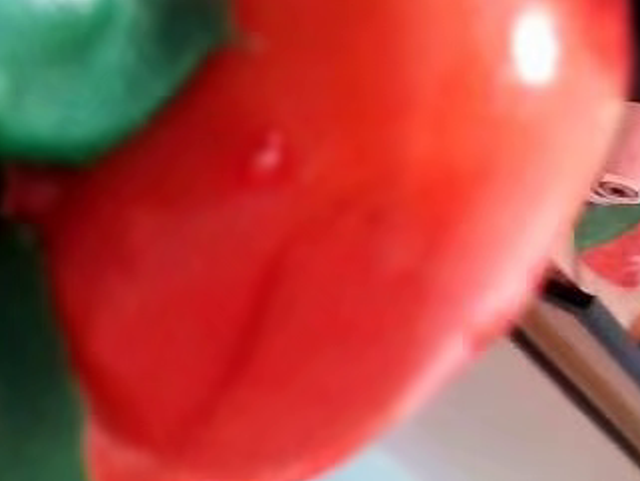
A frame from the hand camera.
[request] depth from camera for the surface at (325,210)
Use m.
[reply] 0.063 metres.
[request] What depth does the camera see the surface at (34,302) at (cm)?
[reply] 6.0 centimetres.
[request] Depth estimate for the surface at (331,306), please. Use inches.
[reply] 2.6 inches.
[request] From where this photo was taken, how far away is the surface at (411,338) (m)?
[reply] 0.068 metres.
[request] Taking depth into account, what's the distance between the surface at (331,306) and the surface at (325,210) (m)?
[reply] 0.010 metres.
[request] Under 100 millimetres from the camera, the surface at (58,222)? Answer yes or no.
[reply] Yes.
